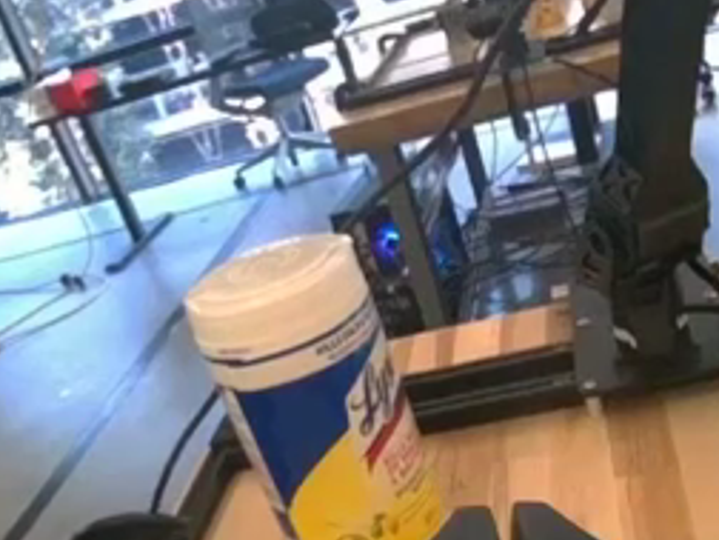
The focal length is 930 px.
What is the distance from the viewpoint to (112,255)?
198.54 inches

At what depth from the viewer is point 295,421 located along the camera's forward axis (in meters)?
0.531

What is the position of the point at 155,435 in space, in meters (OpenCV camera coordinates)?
(-0.646, 0.530, 2.948)

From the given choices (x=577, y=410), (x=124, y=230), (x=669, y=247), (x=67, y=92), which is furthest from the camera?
(x=124, y=230)

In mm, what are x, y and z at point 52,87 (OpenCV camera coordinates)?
(-1503, -886, 4773)

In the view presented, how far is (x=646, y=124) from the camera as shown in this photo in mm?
580

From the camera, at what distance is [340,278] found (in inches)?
20.92

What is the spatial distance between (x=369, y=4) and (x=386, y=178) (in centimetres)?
209.0

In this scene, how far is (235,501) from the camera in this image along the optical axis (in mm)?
740

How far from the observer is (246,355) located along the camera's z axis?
1.707 ft

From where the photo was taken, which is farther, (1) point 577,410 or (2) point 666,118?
(1) point 577,410

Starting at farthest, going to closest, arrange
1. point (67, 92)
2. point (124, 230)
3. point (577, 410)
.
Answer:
1. point (124, 230)
2. point (67, 92)
3. point (577, 410)

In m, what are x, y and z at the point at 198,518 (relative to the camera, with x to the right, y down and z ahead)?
(-0.124, 0.193, 0.709)

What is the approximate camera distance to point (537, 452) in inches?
26.09

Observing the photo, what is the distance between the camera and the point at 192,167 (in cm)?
515.6

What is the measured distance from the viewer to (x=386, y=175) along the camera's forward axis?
214.1cm

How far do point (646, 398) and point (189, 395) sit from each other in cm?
260.7

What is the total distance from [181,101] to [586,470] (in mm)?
4638

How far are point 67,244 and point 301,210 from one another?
1.553m

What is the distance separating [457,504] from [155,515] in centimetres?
22.5

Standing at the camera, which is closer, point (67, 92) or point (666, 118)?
point (666, 118)

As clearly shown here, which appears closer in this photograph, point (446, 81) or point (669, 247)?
point (669, 247)

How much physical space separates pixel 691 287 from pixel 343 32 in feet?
10.812
